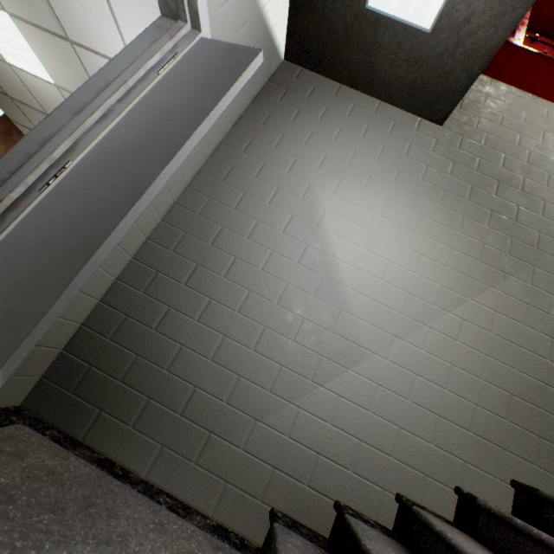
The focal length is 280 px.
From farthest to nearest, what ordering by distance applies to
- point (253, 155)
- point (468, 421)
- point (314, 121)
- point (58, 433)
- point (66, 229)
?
point (314, 121) > point (253, 155) > point (468, 421) > point (58, 433) > point (66, 229)

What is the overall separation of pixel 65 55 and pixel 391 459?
5998 millimetres

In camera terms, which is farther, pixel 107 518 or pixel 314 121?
pixel 314 121

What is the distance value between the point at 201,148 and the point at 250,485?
2.17 metres

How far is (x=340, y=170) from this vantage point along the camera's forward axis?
226 cm

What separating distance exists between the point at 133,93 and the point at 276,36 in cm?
168

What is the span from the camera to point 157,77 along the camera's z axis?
4.36 ft

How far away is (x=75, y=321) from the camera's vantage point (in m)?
1.64

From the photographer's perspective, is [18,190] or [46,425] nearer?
[18,190]

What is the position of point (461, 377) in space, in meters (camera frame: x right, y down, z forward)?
(1.19, 0.65, 1.78)

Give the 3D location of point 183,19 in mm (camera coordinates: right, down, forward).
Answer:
(-483, -1325, 1425)

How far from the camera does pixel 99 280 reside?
5.45 ft

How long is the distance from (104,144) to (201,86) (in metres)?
0.52

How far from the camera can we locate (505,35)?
6.08 feet

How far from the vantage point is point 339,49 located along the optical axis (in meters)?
2.37

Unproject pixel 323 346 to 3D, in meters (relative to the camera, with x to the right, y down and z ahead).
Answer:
(0.30, 0.45, 1.77)

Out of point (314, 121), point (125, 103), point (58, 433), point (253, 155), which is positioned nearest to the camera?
point (125, 103)

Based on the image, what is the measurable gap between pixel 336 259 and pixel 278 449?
1251mm

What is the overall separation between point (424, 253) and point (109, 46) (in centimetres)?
433

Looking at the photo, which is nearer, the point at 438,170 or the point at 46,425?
the point at 46,425

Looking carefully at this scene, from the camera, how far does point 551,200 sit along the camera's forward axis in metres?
2.33

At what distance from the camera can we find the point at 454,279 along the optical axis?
201 centimetres

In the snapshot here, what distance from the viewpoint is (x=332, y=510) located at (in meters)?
1.48
